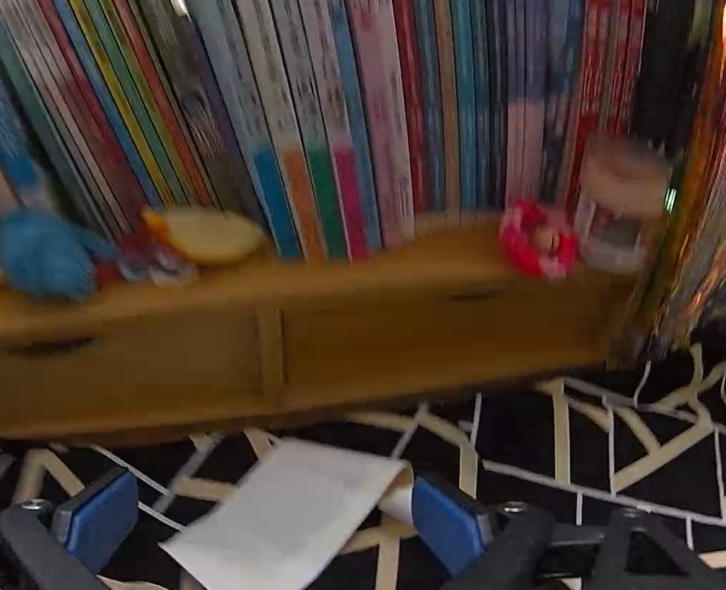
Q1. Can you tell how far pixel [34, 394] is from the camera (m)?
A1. 0.260 m

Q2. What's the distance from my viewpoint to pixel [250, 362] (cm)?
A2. 28.9 cm

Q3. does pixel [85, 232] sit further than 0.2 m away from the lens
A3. yes

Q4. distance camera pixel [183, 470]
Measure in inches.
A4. 10.3 in

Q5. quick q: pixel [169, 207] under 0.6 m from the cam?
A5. yes

